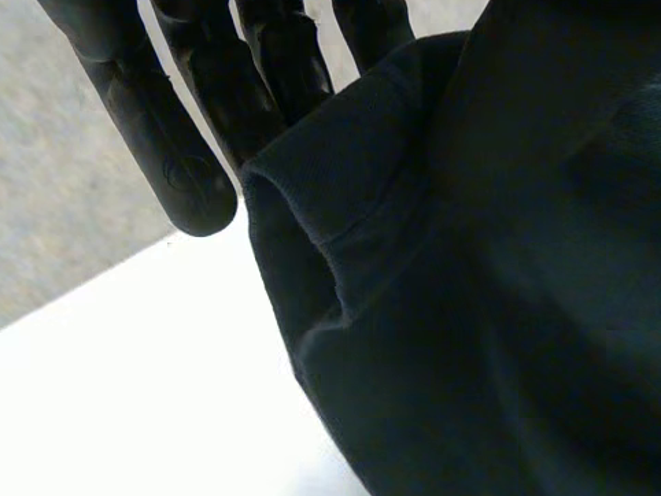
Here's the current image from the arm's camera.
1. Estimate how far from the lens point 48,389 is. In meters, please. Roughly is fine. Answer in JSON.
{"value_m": 0.48}
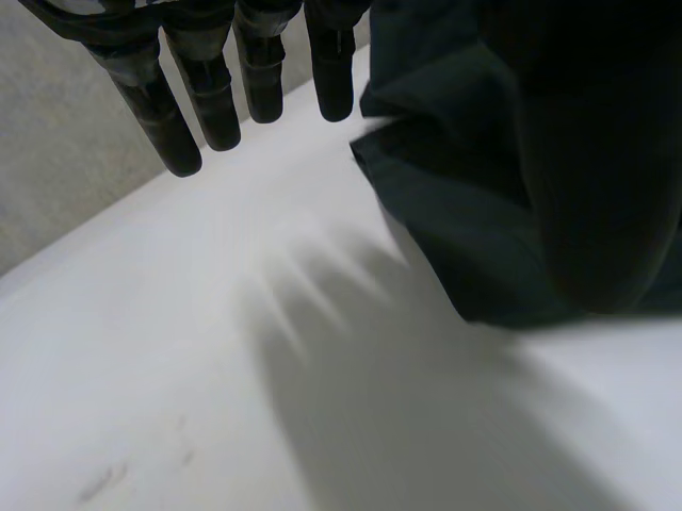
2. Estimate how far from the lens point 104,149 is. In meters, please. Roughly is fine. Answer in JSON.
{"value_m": 0.64}
